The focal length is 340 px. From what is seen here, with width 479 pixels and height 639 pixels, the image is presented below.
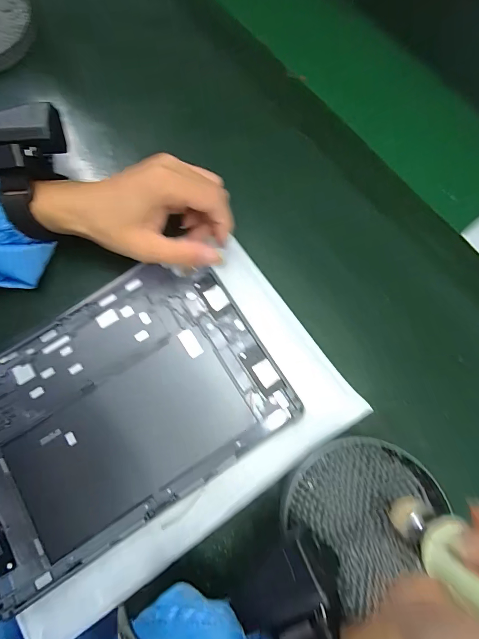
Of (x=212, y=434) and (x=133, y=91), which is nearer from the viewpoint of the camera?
(x=212, y=434)

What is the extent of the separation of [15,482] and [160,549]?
4.66 inches

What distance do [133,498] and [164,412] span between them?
0.062 meters

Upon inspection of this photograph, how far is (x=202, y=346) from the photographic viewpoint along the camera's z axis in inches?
10.94

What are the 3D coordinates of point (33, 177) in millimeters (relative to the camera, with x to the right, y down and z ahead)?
(-154, -106, 225)

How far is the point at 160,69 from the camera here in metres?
0.373

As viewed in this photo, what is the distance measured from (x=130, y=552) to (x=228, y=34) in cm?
47.1

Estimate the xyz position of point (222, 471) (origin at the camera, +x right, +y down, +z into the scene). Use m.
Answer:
(-0.017, 0.110, 0.262)

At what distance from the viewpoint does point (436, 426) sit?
28.9 centimetres

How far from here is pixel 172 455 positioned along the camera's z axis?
0.264m

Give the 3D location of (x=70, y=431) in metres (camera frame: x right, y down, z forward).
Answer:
(-0.134, 0.086, 0.258)

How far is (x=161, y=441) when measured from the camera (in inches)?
10.50

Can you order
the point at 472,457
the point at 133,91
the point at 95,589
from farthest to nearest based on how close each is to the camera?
the point at 133,91 → the point at 472,457 → the point at 95,589

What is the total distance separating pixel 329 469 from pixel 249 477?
0.194ft

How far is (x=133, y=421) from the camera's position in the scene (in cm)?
26.7

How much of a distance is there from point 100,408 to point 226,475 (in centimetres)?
10.9

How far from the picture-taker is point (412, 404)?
294 mm

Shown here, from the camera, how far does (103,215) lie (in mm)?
217

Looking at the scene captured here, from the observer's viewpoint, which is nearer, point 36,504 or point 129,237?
point 129,237

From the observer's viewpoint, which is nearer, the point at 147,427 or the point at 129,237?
the point at 129,237

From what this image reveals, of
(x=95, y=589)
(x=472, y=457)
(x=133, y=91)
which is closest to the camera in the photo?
(x=95, y=589)

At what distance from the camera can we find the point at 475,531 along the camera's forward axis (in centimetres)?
18.5

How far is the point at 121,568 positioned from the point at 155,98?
50.2 cm
